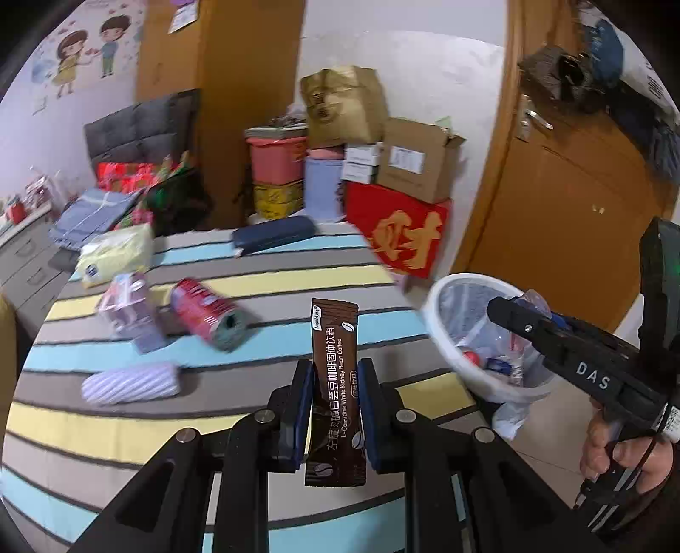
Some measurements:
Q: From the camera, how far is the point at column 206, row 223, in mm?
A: 952
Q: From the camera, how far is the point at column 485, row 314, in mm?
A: 427
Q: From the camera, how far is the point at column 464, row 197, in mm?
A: 884
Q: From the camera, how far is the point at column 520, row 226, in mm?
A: 778
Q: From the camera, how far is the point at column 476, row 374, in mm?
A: 245
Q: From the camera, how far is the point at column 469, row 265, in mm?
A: 985
